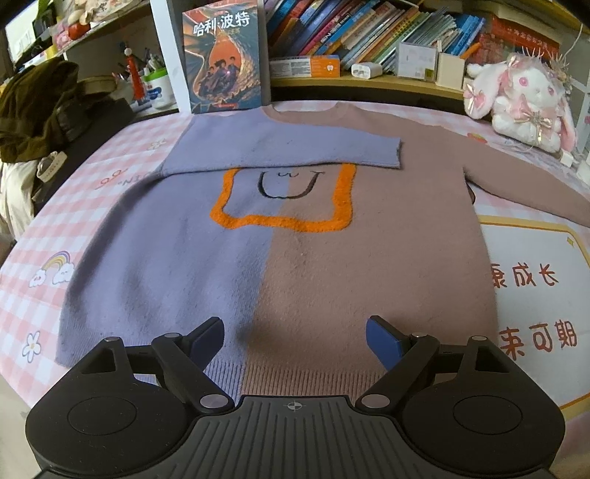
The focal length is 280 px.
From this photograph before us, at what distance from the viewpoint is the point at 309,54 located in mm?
465

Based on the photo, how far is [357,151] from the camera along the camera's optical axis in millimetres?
298

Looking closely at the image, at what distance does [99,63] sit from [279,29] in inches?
24.07

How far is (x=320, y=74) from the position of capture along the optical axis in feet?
1.493

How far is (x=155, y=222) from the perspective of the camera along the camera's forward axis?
0.848ft

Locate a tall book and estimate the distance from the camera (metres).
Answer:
(225, 55), 0.393 metres

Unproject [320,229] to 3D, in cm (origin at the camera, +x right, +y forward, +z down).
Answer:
(2.0, 22.8, -2.1)

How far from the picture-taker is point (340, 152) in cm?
29.9

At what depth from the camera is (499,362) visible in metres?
0.069

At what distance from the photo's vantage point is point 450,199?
240mm

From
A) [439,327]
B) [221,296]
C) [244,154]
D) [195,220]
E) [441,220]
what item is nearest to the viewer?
[439,327]

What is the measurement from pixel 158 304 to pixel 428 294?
0.203 metres

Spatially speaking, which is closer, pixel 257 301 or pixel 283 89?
pixel 257 301

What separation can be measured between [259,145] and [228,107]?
0.208m

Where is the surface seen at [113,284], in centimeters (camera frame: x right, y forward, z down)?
(-16.5, 20.9, 2.7)

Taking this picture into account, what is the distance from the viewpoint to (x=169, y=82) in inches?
20.52

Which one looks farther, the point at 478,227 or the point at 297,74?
the point at 297,74

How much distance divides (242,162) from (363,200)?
0.147 m
